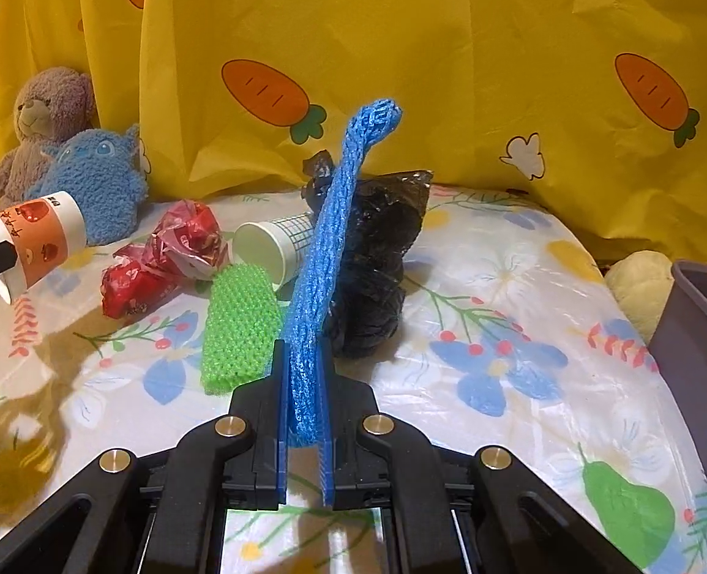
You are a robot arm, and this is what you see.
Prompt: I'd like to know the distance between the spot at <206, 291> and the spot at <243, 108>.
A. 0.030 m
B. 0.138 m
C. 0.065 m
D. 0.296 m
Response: D

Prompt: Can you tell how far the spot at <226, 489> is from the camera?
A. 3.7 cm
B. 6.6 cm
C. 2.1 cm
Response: B

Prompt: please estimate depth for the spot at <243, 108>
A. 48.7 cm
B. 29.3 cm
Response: A

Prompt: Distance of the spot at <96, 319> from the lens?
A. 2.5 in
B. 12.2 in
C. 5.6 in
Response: B

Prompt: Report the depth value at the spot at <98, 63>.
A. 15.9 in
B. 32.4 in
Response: A

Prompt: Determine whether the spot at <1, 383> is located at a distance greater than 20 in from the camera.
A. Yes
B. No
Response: B

